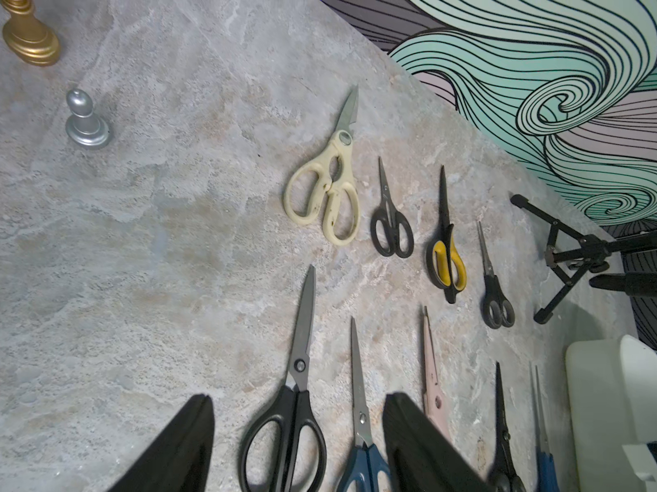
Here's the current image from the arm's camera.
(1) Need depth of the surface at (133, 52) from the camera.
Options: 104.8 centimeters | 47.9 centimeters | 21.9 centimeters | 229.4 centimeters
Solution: 21.9 centimeters
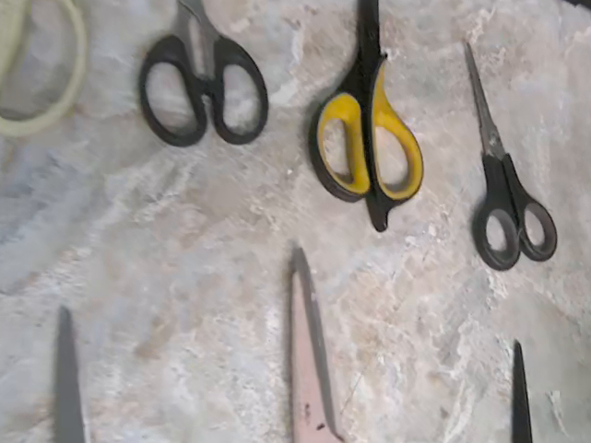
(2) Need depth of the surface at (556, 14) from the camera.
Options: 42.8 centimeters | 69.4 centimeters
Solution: 42.8 centimeters
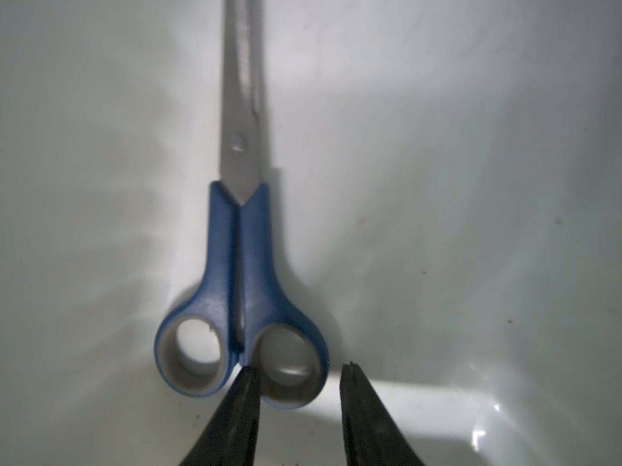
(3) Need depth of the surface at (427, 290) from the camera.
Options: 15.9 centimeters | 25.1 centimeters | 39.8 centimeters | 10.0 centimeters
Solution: 10.0 centimeters
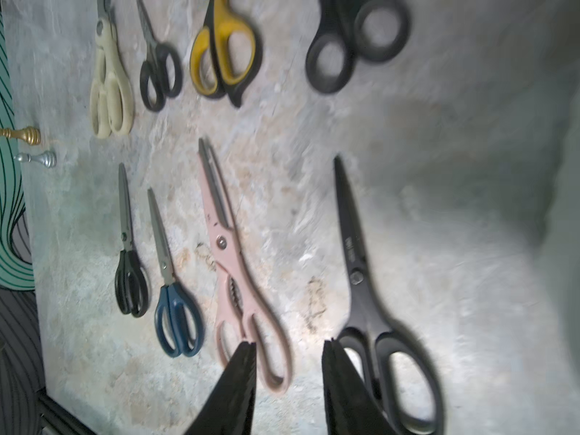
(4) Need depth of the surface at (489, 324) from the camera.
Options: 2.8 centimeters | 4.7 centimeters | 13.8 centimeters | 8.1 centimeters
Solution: 13.8 centimeters
